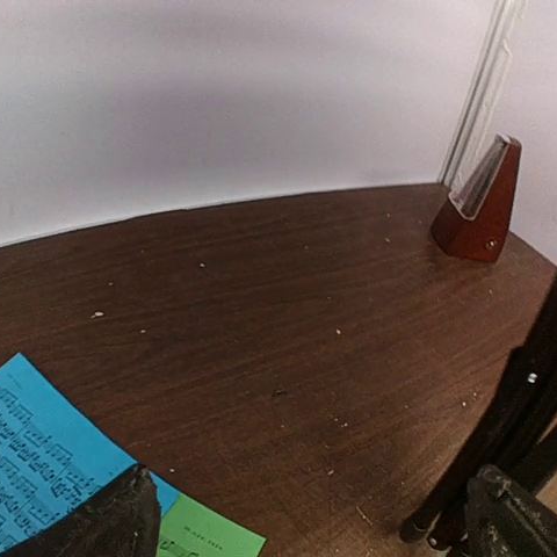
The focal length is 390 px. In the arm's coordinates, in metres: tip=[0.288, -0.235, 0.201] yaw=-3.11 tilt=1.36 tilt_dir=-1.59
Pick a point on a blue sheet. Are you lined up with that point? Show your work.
Blue sheet: pixel (16, 457)
Spot straight below the gripper: below the image
Error right in the image ≈ -0.197 m
Error up in the image ≈ 0.058 m
Image right, in the arm's axes = (cos(yaw), sin(yaw)) = (cos(-3.11), sin(-3.11)) = (-1.000, -0.032)
Image up, in the arm's axes = (-sin(yaw), cos(yaw)) = (0.032, -1.000)
Move = error right × image right + error up × image up = -0.197 × (-1.000, -0.032) + 0.058 × (0.032, -1.000) = (0.199, -0.052) m
Goal = tip + move = (0.288, -0.235) + (0.199, -0.052) = (0.487, -0.287) m
Length of the move = √(0.199² + (-0.052)²) = 0.206 m
Lined up (within 0.02 m)? 0.206 ≥ 0.02, so no
